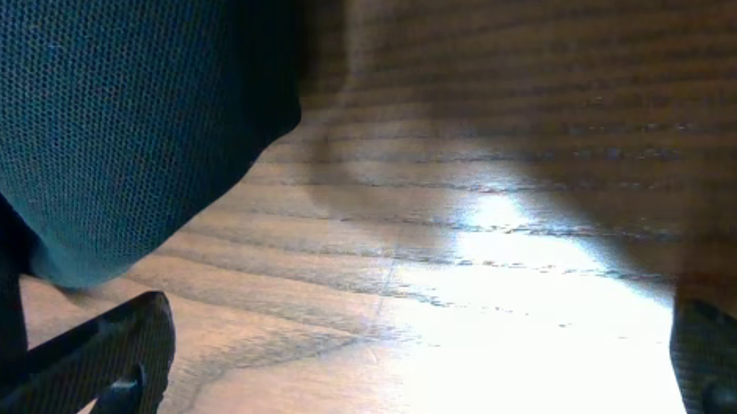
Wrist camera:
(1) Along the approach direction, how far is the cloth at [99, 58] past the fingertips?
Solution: 0.3 inches.
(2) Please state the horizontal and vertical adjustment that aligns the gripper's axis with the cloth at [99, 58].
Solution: 2.0 inches left, then 2.0 inches up.
